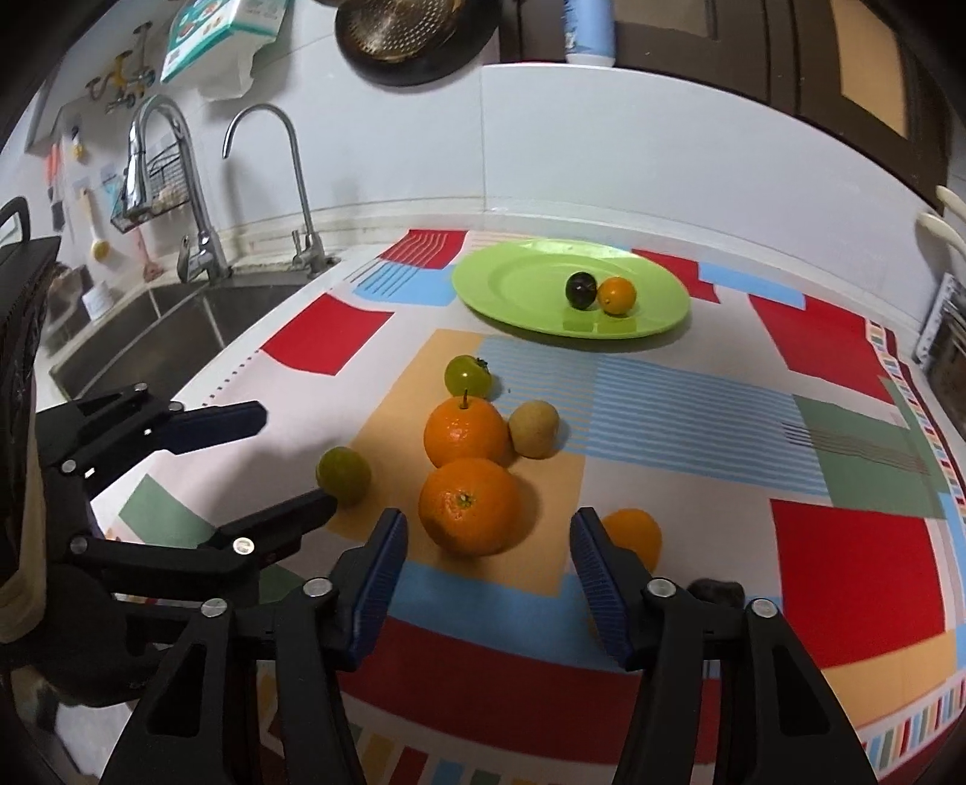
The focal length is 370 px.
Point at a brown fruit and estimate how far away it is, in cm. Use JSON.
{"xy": [535, 429], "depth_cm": 17.7}
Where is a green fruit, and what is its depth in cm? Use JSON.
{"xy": [466, 375], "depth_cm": 20.8}
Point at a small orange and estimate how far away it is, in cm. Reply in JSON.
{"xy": [634, 534], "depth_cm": 12.7}
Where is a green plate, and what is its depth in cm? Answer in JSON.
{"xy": [514, 283], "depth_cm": 33.5}
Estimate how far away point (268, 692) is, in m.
0.10
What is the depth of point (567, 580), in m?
0.14
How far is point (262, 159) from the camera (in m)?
0.43
